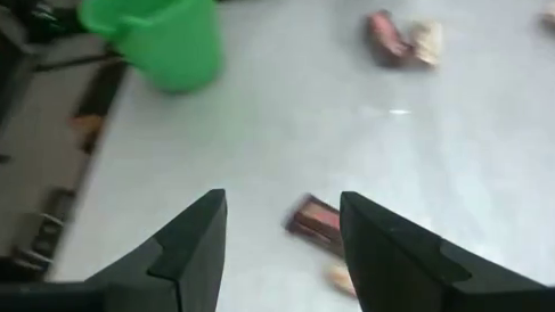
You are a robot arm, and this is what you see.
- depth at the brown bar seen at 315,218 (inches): 13.2
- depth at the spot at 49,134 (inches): 73.3
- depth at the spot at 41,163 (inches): 68.9
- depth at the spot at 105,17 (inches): 17.4
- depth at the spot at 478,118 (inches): 14.9
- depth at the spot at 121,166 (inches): 17.5
